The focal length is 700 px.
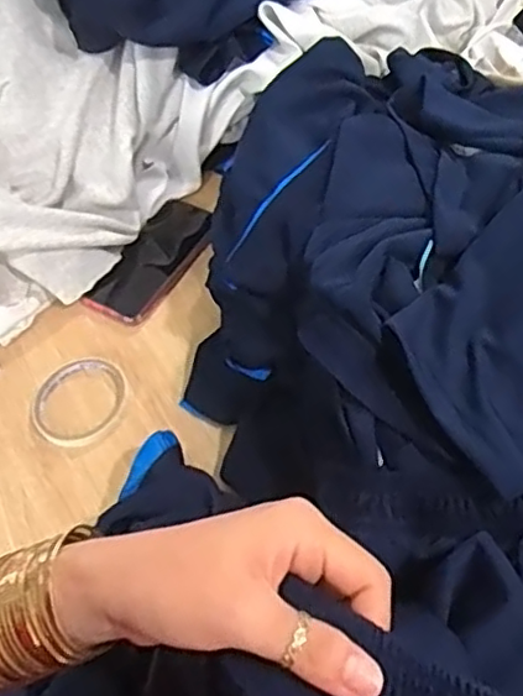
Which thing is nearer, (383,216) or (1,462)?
(383,216)

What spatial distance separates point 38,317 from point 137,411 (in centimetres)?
17.0

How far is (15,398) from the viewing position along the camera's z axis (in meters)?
0.755

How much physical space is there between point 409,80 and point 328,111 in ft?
0.311

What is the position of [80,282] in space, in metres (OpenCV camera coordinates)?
(-0.191, -0.074, 0.790)

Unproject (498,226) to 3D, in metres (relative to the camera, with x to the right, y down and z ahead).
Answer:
(0.184, -0.093, 0.521)

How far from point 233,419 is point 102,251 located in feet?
0.793

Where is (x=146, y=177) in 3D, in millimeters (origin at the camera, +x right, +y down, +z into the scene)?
(-134, -200, 823)

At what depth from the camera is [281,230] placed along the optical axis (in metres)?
0.597

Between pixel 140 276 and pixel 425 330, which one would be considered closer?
pixel 425 330

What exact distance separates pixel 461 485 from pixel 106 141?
530mm

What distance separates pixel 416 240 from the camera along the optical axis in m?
0.550

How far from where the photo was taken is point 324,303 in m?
0.512

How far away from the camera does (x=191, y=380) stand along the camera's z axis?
731 millimetres

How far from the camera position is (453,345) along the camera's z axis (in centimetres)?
50.3

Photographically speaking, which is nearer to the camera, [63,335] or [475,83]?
[475,83]

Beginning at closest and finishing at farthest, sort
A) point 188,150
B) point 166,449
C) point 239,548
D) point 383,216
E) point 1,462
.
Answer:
point 239,548, point 383,216, point 166,449, point 1,462, point 188,150

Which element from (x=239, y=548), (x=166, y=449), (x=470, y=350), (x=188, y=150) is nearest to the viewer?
(x=239, y=548)

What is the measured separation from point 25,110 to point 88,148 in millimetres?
81

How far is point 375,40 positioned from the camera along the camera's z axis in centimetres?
78.9

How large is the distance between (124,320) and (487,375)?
42.1 centimetres

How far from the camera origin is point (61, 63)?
77.3 cm

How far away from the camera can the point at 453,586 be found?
1.568 feet
